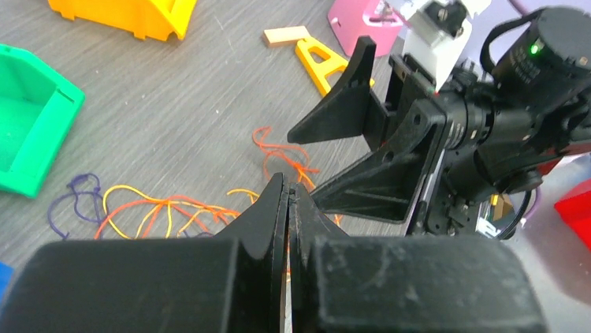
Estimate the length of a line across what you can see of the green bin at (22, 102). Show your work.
Real size ≈ 13.3 cm
Opposite edges: (22, 50), (22, 193)
Size in the image = 193 − 50 = 143 px
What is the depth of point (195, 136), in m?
0.416
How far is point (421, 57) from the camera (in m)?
0.257
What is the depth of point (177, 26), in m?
0.442
